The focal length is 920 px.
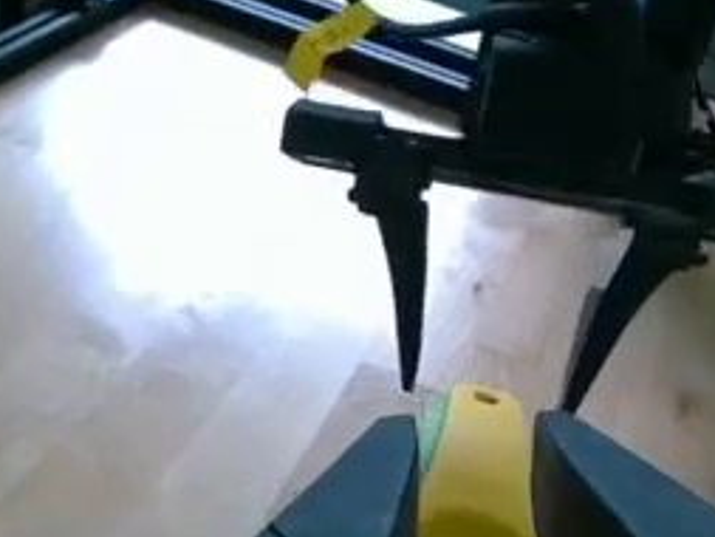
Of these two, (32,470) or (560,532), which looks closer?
(560,532)

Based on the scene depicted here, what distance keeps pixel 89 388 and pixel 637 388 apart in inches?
11.43

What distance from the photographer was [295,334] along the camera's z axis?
0.49 meters

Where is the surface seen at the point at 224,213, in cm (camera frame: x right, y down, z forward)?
(-8.1, -3.3, 56.6)

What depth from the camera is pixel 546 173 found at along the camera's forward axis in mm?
310

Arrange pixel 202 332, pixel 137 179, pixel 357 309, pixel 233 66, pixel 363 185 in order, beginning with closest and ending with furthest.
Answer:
pixel 363 185
pixel 202 332
pixel 357 309
pixel 137 179
pixel 233 66

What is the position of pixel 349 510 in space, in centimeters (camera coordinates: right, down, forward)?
(-0.1, 2.1, 7.8)

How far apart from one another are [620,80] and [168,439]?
0.25 meters

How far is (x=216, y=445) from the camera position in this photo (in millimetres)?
419

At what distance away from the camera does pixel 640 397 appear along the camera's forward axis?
49.8cm

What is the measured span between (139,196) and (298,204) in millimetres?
97

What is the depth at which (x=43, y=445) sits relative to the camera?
0.40 m

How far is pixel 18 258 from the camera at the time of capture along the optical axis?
49.9 cm

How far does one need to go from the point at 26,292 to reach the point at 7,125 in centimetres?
16.8

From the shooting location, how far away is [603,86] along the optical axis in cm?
29.0

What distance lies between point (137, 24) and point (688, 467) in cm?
54.4

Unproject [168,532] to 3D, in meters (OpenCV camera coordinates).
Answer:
(-0.078, 0.109, 0.377)

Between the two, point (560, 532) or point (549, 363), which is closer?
point (560, 532)

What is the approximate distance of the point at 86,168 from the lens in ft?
1.89

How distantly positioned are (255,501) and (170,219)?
212 millimetres

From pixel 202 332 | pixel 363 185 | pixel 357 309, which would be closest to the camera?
pixel 363 185

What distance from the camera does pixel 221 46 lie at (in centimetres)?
74.5

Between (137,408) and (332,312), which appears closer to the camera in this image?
(137,408)
